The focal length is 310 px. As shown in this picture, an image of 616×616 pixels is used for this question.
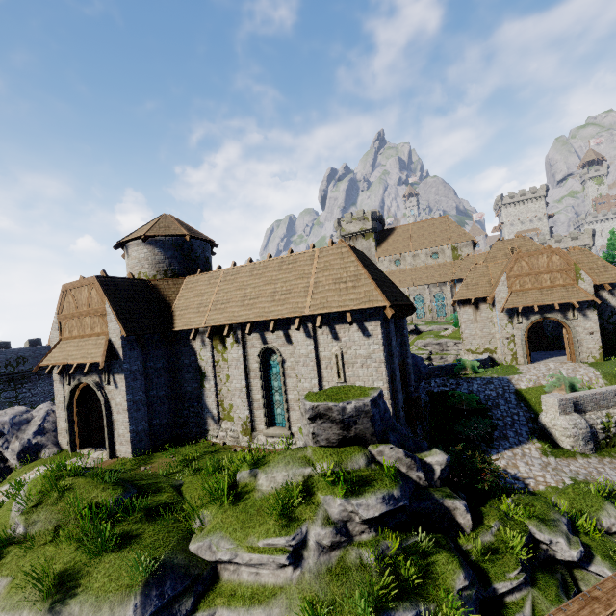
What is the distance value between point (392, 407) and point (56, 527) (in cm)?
1097

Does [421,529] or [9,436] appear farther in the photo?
[9,436]

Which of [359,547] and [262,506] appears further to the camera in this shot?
[262,506]

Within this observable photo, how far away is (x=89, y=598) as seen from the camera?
6.81 meters

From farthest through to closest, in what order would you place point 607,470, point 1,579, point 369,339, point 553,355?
1. point 553,355
2. point 607,470
3. point 369,339
4. point 1,579

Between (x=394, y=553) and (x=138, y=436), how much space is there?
498 inches

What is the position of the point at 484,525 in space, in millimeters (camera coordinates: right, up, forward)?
(5475, -6728, 9547)

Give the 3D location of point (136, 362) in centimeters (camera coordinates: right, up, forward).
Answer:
(-857, -271, 1537)

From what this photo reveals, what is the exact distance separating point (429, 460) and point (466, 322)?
22.7 m

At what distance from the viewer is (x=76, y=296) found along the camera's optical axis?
16562mm

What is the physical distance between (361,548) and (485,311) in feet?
88.6

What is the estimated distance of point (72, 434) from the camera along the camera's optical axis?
54.7 feet

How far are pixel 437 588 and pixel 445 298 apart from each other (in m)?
44.1

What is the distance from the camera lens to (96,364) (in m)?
15.8

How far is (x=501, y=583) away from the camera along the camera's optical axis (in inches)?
321

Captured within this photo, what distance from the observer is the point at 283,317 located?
541 inches

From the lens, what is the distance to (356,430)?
992 cm

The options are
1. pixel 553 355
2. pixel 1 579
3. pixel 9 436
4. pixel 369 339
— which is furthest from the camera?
pixel 553 355

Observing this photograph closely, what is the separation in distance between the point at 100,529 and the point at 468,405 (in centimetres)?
1884

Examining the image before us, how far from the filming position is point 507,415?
59.6 ft

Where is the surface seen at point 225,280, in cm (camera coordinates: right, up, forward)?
(-460, 153, 1720)

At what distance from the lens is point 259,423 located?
15117 millimetres
